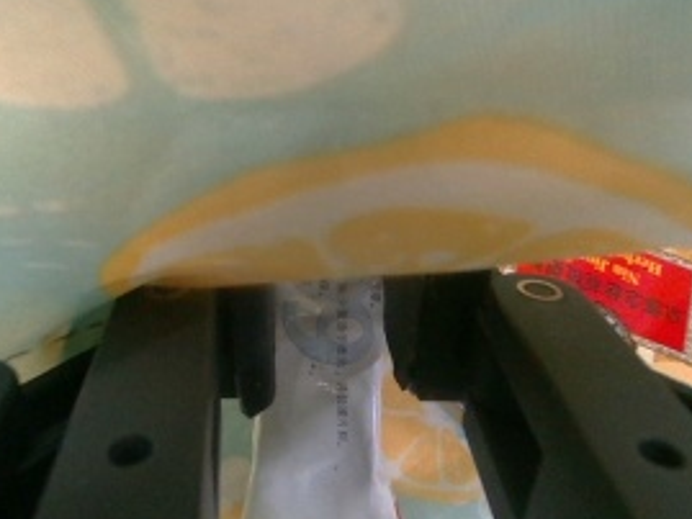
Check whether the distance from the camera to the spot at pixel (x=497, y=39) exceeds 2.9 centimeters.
Yes
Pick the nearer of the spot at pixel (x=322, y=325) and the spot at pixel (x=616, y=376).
The spot at pixel (x=616, y=376)
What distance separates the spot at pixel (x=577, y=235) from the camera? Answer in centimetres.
Approx. 7.5 centimeters
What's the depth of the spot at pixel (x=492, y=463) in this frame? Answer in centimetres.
Approx. 7.8 centimeters
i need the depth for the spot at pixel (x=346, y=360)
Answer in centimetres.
Approx. 9.5 centimeters
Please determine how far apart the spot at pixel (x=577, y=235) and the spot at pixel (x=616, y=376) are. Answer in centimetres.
Approx. 1.9 centimeters
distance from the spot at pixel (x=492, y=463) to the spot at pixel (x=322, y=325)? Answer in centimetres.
Approx. 3.3 centimeters
